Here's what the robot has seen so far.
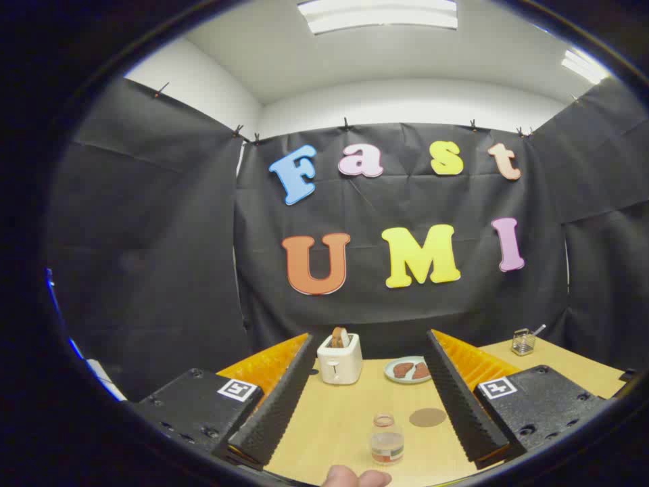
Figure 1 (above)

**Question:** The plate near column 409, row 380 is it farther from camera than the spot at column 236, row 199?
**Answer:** No.

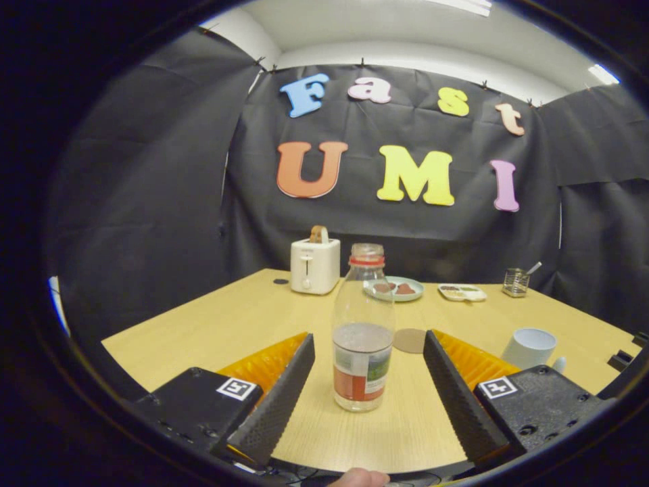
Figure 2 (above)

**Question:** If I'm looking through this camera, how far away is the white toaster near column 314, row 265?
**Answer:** 62.4 centimetres.

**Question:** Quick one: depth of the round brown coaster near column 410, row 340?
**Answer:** 37.2 centimetres.

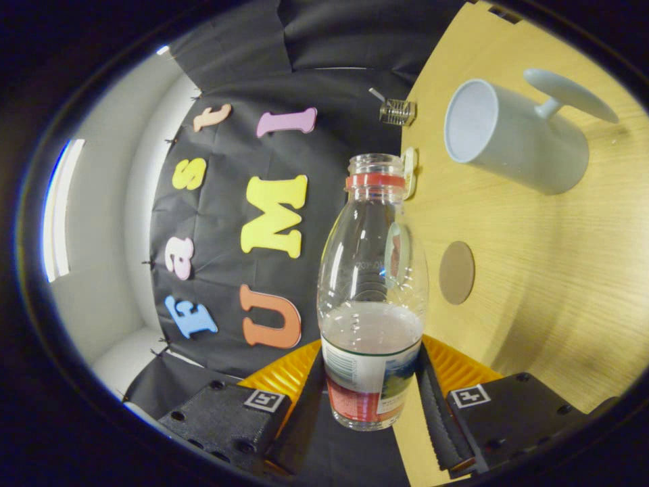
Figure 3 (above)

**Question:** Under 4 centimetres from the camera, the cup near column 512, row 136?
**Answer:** No.

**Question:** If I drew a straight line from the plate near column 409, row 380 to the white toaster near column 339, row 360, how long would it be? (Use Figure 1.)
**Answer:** 25.6 centimetres.

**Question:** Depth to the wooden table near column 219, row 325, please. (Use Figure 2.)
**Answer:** 41.1 centimetres.

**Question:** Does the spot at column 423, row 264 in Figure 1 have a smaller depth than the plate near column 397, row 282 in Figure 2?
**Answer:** No.

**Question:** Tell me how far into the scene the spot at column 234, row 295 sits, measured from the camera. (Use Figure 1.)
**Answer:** 98.0 centimetres.

